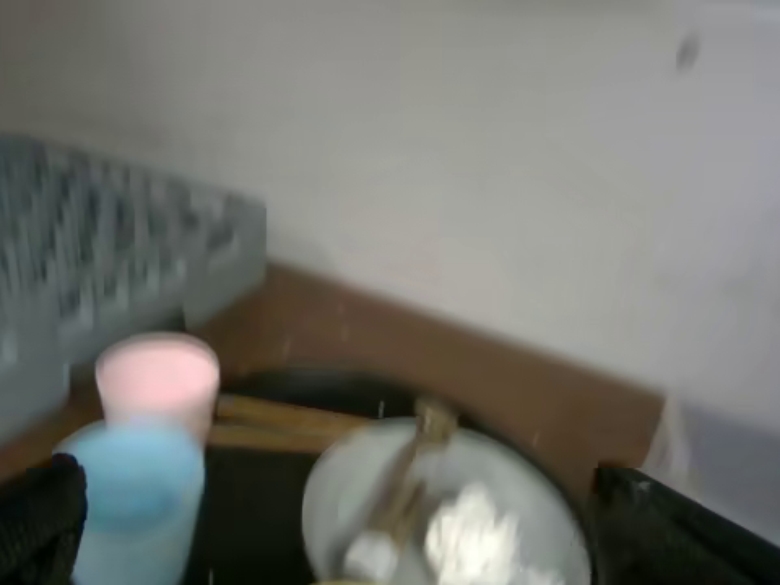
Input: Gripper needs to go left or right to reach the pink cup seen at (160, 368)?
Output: left
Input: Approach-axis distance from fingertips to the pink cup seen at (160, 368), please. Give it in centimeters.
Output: 24.6
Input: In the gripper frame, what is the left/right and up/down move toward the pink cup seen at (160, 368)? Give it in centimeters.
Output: left 12.5 and down 13.5
